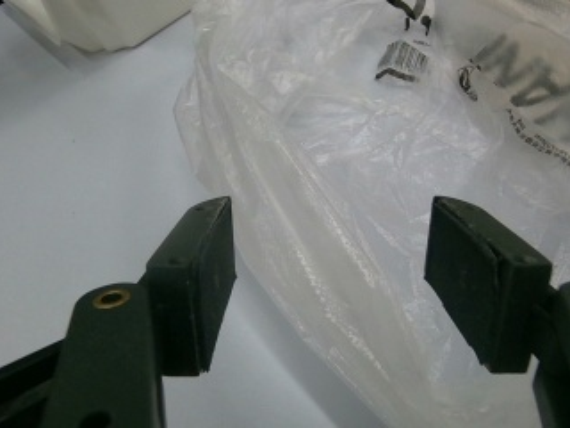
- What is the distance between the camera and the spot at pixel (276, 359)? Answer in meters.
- ~0.163 m
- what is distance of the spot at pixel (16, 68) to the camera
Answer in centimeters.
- ~38.8 cm
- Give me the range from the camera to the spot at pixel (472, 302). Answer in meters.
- ~0.078 m
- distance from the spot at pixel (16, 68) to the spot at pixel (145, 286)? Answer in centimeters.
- ~42.2 cm
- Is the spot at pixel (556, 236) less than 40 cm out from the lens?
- yes
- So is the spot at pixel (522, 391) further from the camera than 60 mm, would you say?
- yes
